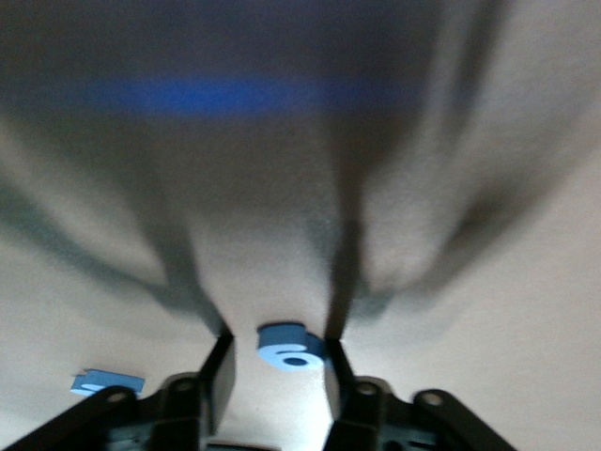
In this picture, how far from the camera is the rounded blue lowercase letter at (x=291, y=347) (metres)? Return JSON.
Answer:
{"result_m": 0.139}
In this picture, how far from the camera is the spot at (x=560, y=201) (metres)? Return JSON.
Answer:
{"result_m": 0.080}
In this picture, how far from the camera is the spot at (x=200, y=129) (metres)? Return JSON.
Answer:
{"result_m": 0.068}
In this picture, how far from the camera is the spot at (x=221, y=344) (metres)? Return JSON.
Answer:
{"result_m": 0.149}
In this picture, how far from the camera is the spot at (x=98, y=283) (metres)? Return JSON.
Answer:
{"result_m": 0.118}
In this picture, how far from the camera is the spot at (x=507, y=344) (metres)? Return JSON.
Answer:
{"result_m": 0.149}
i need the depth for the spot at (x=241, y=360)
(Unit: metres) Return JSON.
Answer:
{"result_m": 0.179}
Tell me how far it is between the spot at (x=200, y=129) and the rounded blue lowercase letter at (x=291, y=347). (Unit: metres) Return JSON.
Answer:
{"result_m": 0.096}
